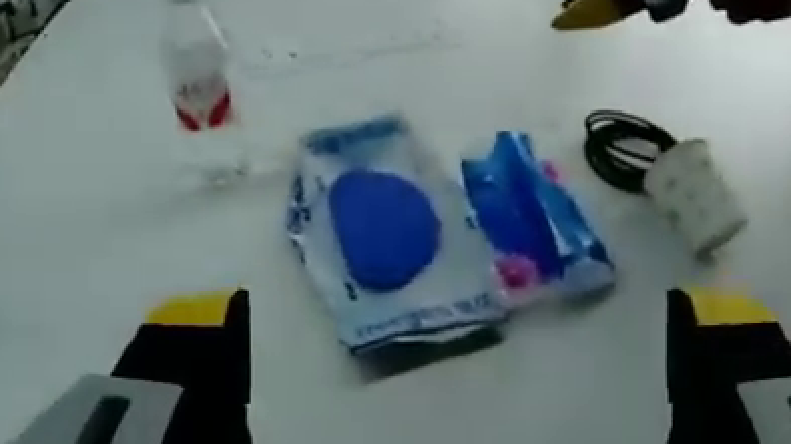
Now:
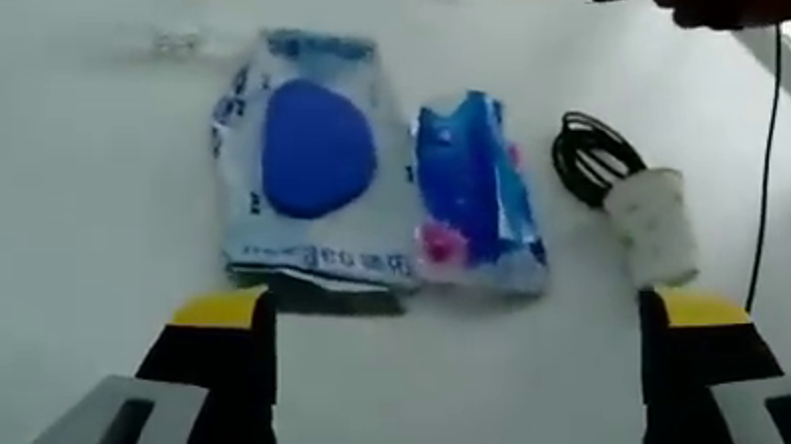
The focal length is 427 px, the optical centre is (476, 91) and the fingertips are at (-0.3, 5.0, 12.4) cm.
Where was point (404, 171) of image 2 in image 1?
[464, 222]
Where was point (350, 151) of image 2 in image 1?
[413, 219]
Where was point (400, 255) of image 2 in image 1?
[485, 294]
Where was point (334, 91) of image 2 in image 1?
[381, 171]
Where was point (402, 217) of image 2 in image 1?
[476, 262]
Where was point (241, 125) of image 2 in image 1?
[314, 229]
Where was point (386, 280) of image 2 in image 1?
[480, 318]
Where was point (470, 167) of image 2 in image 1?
[518, 201]
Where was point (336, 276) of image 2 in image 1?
[439, 328]
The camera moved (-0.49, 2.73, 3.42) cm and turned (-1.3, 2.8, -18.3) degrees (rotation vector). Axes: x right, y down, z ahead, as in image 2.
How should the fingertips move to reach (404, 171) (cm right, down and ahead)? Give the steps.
Match in image 1: (464, 222)
Lens distortion: too large to triangulate
Estimated depth ≈ 27.5 cm
Right of the camera ≈ -4.7 cm
Down from the camera ≈ 5.3 cm
Offset = (right, down, depth) − fingertips = (-4.7, 5.3, 27.5) − (-0.3, 5.0, 12.4) = (-4.4, 0.3, 15.1) cm
Between the fingers? no
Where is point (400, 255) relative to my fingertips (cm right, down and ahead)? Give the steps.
Match in image 1: (485, 294)
Lens distortion: too large to triangulate
Estimated depth ≈ 22.4 cm
Right of the camera ≈ -4.2 cm
Down from the camera ≈ 9.2 cm
Offset = (right, down, depth) − fingertips = (-4.2, 9.2, 22.4) − (-0.3, 5.0, 12.4) = (-3.9, 4.2, 10.0) cm
Between the fingers? no
